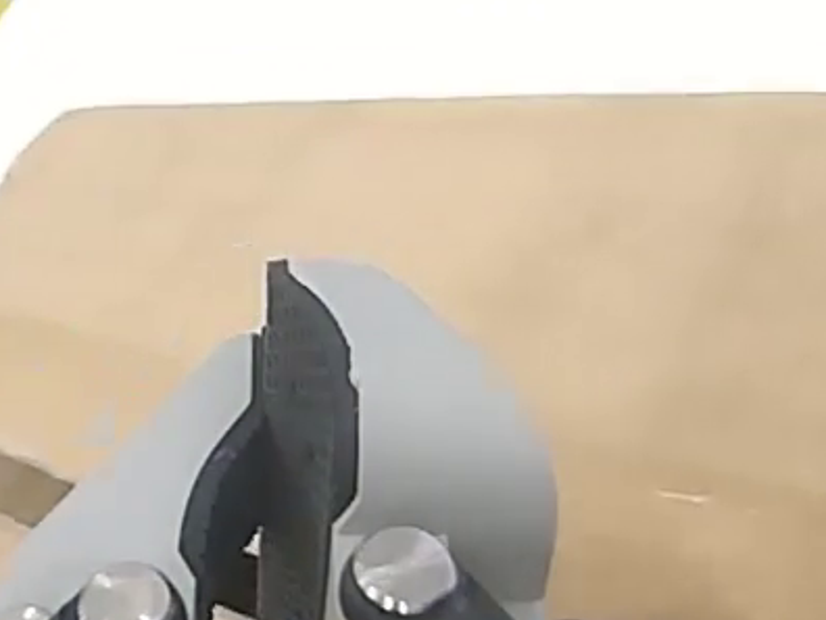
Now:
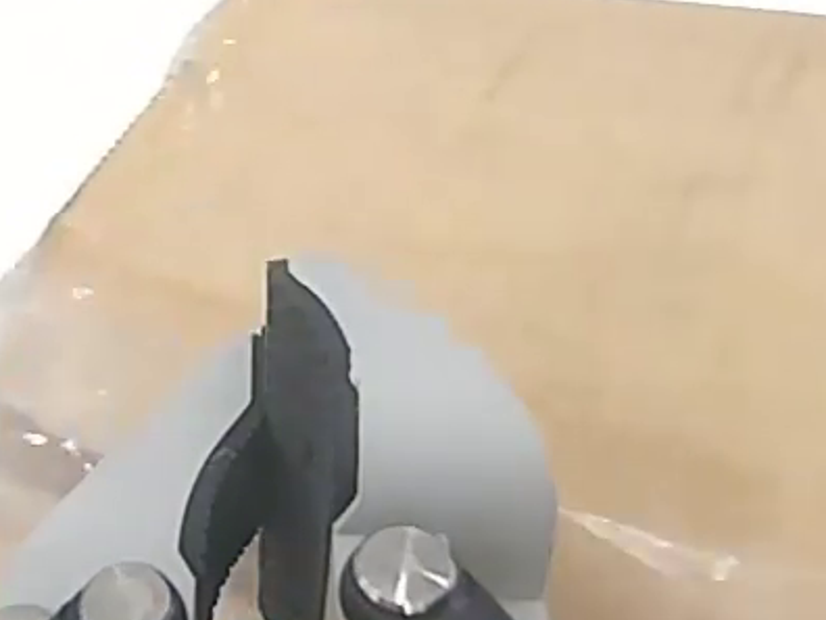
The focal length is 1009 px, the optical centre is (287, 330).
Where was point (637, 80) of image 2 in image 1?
[253, 166]
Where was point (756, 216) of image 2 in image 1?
[292, 252]
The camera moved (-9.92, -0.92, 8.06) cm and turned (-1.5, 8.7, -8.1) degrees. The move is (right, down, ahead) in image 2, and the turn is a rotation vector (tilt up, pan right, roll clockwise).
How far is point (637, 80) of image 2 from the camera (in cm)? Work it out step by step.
Match in image 1: (253, 166)
Lens distortion: small
With the camera's turn undone = (253, 166) rotated by (1.5, -8.7, 8.1) degrees = (124, 122)
Shift in x = 124 - 637 = -513 px
Pixels from centre = 124 - 287 = -163 px
Depth = (focal length · move right - pixels from centre · move ahead) / shift = (1009 · (-9.92) - (-163) · 8.06) / (-513) = (-10009.28 - (-1313.78)) / (-513) = -8695.5 / (-513) = 17.0 cm
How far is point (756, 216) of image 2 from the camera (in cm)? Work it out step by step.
Match in image 1: (292, 252)
Lens distortion: too large to triangulate
Estimated depth ≈ 14.6 cm
